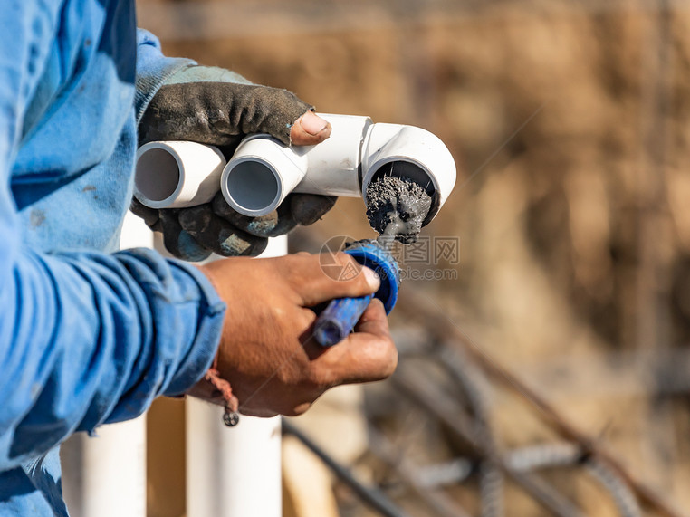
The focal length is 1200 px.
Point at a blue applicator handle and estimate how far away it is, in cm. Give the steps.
Location: (358, 305)
Edges: (322, 345), (388, 253)
Size in pixels = sqrt((388 - 322)**2 + (345 - 253)**2) = 113 px
Real size ~ 5.0 cm
Distance from the camera = focal length * real size / size in pixels = 1200 * 5.0 / 113 = 53.1 cm
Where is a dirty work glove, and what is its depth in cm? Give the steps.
Location: (225, 129)
Edges: (225, 70), (232, 254)
Size in pixels = sqrt((232 - 225)**2 + (254 - 70)**2) = 184 px
Real size ~ 9.9 cm
Distance from the camera = focal length * real size / size in pixels = 1200 * 9.9 / 184 = 64.6 cm
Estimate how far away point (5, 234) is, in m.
0.454
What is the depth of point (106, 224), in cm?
57.6
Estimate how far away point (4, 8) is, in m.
0.469
